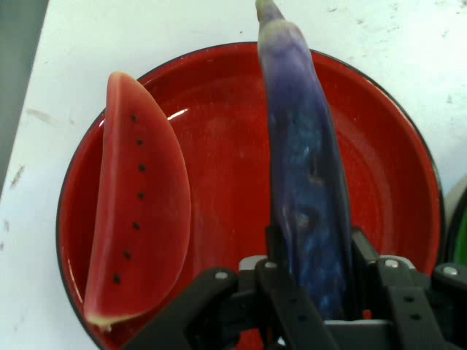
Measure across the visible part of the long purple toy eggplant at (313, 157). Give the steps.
Real size ~ 2.6 cm
Endpoints: (272, 161), (340, 156)
Size in the image = sqrt((340 - 272)**2 + (161 - 156)**2) = 68 px
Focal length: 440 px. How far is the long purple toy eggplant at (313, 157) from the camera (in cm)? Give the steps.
Distance = focal length * real size / size in the image = 440 * 2.6 / 68 = 16.8 cm
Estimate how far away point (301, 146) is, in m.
0.167
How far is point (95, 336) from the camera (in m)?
0.265
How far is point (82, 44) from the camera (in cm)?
38.4
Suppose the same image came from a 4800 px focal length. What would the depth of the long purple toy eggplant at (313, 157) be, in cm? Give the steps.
Distance = focal length * real size / size in the image = 4800 * 2.6 / 68 = 183.5 cm
